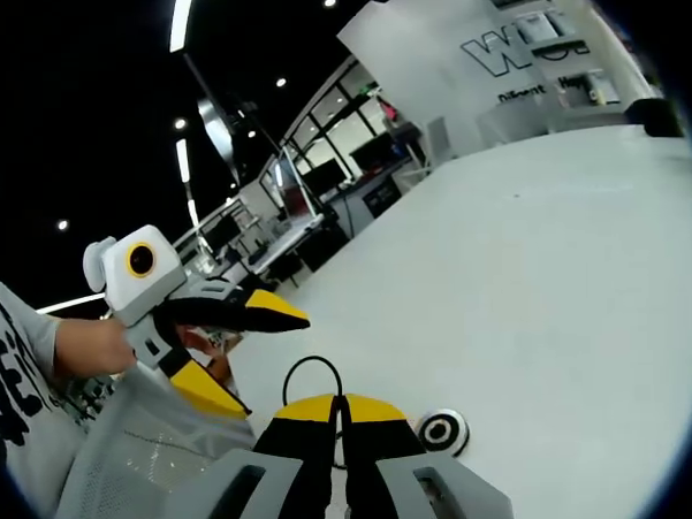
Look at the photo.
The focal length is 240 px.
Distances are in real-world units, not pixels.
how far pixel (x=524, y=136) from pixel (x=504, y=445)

2.4 metres.

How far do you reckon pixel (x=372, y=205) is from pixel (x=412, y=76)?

1.5 metres.

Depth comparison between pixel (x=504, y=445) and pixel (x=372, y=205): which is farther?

Pixel (x=372, y=205).

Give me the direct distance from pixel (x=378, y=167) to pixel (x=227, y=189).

3.3 metres.

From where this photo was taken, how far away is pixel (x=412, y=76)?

1.9 metres.

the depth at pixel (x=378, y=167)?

2.5 metres.

